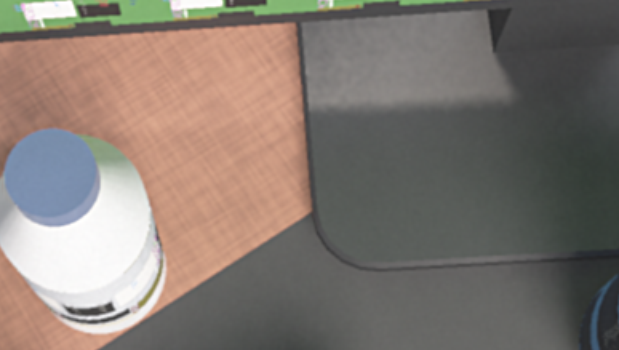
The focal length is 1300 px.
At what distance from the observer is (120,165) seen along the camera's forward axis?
1.475 ft

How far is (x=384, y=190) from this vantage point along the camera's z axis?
0.55 metres

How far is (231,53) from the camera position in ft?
1.89

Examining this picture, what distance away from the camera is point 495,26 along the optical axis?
0.56 m
